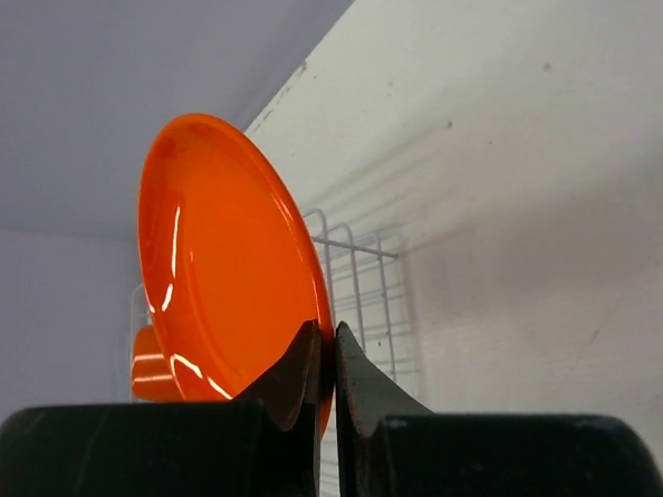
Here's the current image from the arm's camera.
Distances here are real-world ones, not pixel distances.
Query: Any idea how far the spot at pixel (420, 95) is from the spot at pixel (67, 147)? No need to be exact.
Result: ~53 cm
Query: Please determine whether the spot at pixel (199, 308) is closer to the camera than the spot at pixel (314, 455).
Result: No
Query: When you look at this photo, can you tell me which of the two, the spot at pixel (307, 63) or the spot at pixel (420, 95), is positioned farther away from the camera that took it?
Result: The spot at pixel (307, 63)
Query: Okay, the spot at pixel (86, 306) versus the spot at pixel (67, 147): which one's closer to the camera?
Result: The spot at pixel (67, 147)
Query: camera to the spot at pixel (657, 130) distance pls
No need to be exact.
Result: ~22 cm
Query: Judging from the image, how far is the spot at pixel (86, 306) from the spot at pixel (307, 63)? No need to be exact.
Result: ~72 cm
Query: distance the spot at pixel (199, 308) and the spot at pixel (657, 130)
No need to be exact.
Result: ~25 cm
